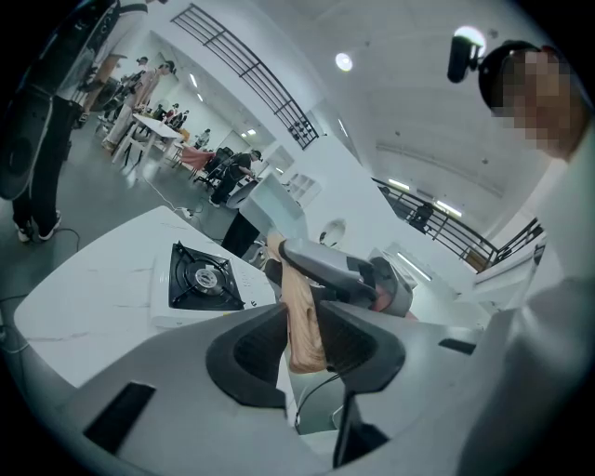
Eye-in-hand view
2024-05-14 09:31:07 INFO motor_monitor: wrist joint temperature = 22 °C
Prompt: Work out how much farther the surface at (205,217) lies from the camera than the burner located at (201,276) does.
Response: Roughly 1.83 m.

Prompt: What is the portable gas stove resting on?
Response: The stove is on a white table with a marbled top.

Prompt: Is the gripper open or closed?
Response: The gripper's jaws are partly open, with a gap between them.

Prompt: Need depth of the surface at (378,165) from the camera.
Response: Roughly 6.10 m.

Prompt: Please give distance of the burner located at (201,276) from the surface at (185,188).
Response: Roughly 3.01 m.

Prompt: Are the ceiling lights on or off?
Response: They are on.

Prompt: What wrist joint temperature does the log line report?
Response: The log line reports a wrist joint temperature of 22 °C.

